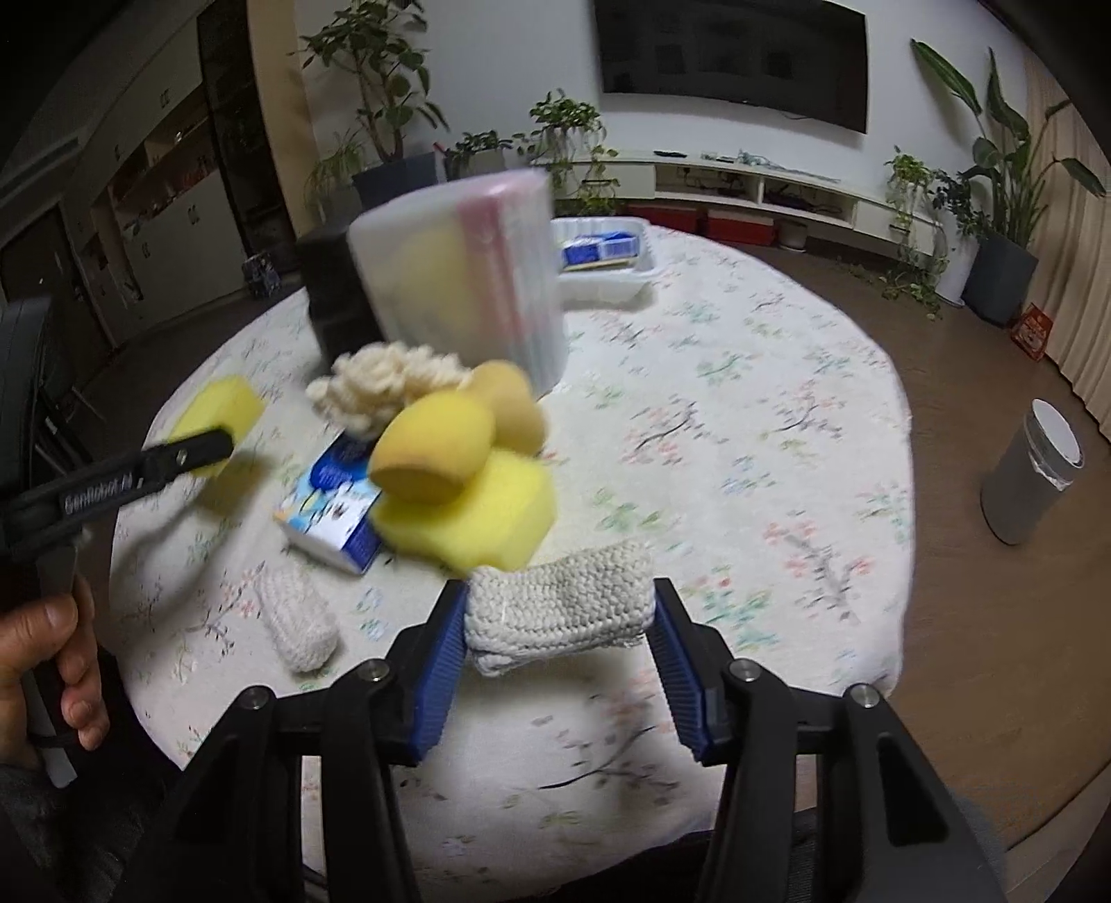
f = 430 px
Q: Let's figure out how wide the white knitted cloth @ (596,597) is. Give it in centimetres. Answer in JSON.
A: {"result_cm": 2.4}
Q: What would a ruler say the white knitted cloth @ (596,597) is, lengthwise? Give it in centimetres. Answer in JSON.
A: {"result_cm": 4.8}
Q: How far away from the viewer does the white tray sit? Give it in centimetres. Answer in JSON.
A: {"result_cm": 31.0}
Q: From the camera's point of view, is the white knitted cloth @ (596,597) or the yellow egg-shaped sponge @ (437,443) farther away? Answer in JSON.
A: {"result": "yellow egg-shaped sponge"}
